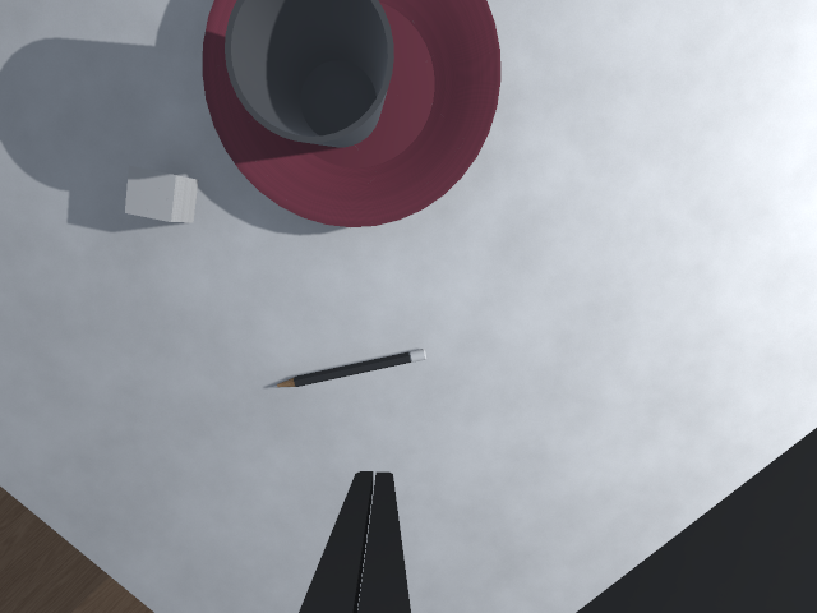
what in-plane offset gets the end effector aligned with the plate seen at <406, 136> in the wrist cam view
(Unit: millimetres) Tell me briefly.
Needs 7 mm right and 120 mm up to point at the plate seen at <406, 136>.
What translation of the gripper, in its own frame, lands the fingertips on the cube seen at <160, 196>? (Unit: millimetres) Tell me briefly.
Shift 152 mm left, 80 mm up and 187 mm forward.
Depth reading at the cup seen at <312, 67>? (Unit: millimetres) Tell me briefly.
That's 292 mm.
